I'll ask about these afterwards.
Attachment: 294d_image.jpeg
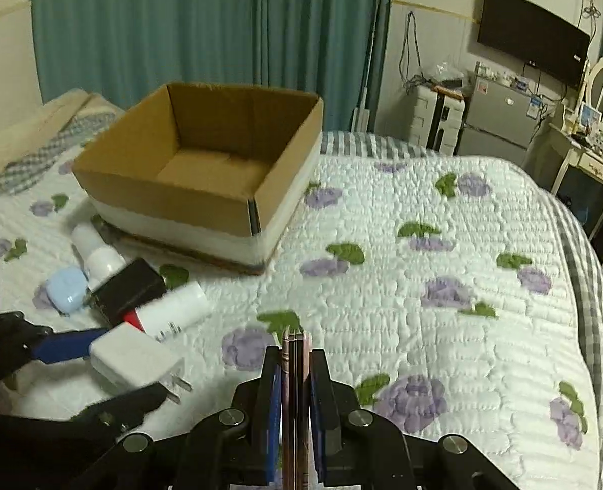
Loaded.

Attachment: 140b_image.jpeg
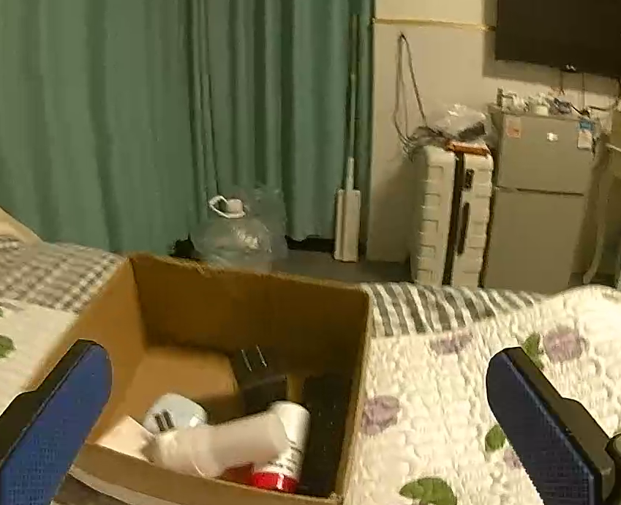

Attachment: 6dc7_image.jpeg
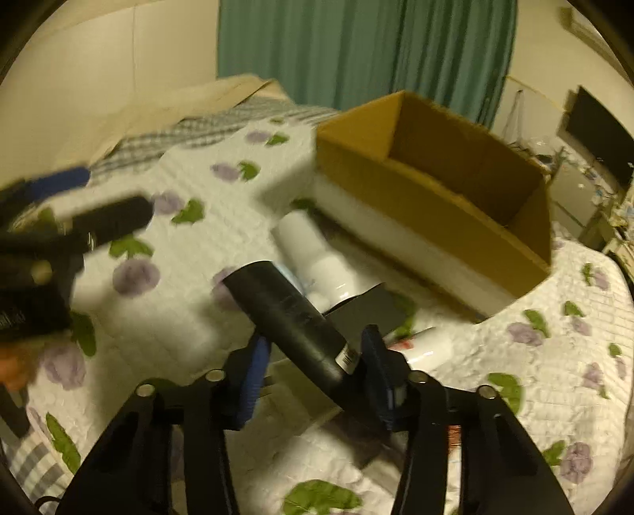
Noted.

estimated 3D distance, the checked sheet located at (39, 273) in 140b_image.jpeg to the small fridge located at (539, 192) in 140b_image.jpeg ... 166.4 centimeters
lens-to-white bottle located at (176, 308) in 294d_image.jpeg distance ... 24.4 centimeters
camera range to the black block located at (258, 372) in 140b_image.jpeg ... 34.0 centimeters
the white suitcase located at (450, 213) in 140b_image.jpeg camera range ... 167.1 centimeters
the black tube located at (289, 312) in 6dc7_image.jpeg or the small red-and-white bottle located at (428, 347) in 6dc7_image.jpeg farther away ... the small red-and-white bottle
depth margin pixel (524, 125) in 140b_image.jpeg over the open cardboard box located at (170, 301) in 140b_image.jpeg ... 111.2 centimeters
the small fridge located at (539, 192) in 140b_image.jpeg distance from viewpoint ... 159.1 centimeters
